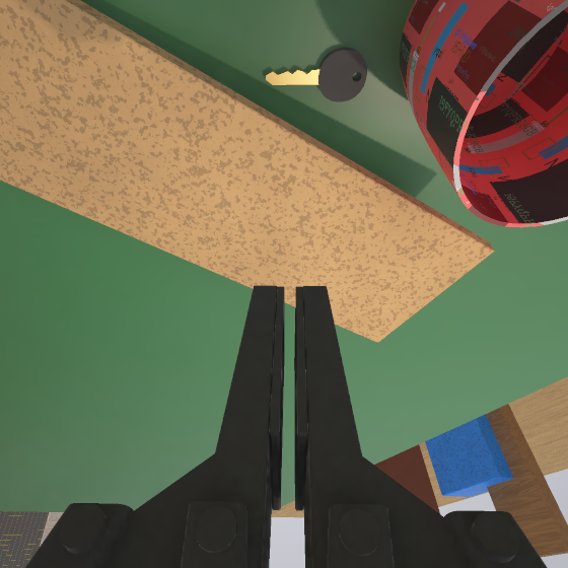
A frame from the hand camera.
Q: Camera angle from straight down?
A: 49°
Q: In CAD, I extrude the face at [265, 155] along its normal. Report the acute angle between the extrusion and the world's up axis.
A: 10°
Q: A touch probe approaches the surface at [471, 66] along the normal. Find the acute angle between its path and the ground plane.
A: 0°
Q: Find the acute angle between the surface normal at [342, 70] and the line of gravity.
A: 0°
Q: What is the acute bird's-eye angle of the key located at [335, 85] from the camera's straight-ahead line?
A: 76°
